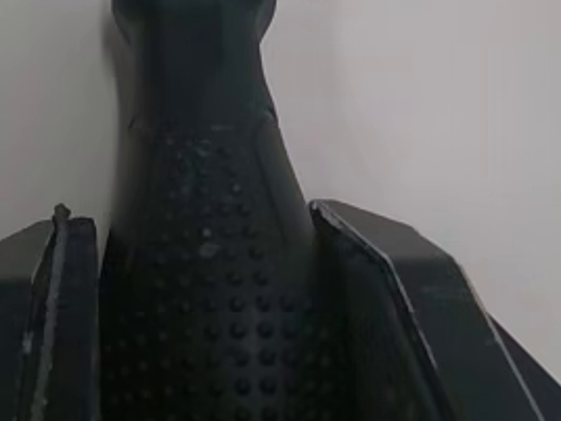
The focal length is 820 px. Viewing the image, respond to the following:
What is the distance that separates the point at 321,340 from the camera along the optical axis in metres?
0.08

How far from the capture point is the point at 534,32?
112 mm

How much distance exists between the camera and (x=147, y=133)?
8.7 centimetres

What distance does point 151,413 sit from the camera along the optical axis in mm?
74

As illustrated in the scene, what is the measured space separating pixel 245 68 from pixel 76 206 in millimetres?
25

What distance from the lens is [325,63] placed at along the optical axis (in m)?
0.10

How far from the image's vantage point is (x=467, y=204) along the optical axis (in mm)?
99

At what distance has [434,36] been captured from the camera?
0.358ft

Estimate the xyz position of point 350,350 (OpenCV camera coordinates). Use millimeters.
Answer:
(6, 13, 80)

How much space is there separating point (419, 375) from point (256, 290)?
1.7 cm

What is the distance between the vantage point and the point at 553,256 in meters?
0.10

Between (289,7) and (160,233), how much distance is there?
1.68 inches

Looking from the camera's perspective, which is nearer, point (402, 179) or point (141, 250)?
point (141, 250)

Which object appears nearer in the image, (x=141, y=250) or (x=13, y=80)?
(x=141, y=250)

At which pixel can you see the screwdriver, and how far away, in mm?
(189, 42), 91 mm

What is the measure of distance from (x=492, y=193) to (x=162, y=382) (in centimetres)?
4.7

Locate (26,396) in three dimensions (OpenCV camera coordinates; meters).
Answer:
(-0.019, 0.014, 0.062)
